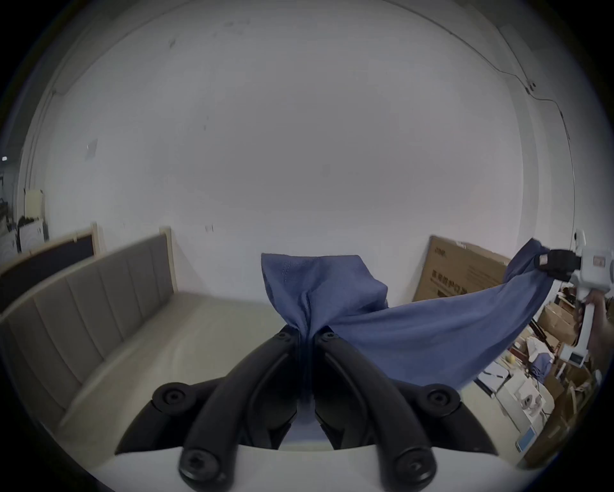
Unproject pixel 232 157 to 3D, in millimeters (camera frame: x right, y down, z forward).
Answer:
(-363, -436, 768)

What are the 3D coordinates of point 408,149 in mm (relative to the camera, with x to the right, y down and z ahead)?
(543, -526, 791)

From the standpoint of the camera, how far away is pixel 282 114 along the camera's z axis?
2.385 ft

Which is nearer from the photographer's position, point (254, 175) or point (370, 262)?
point (254, 175)

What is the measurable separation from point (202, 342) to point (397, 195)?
1138 millimetres

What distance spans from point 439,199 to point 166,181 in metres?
1.56

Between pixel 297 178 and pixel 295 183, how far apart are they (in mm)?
23

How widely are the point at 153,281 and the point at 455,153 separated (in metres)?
1.87

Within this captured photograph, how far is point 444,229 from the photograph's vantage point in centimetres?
92.3

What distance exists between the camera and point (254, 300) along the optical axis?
0.96 meters

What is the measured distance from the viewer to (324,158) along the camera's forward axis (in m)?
0.80

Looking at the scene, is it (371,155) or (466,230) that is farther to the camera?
(466,230)

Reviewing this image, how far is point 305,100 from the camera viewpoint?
2.337 ft

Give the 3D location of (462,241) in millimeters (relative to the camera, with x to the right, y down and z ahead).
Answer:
(1069, -40, 954)

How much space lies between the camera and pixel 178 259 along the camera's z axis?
87.7cm

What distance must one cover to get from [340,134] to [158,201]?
3.414ft

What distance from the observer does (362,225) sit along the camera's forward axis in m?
0.89

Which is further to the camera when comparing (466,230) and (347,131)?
(466,230)

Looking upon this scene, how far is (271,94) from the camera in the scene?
0.69m

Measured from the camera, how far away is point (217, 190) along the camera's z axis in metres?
0.81

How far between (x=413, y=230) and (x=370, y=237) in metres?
0.27
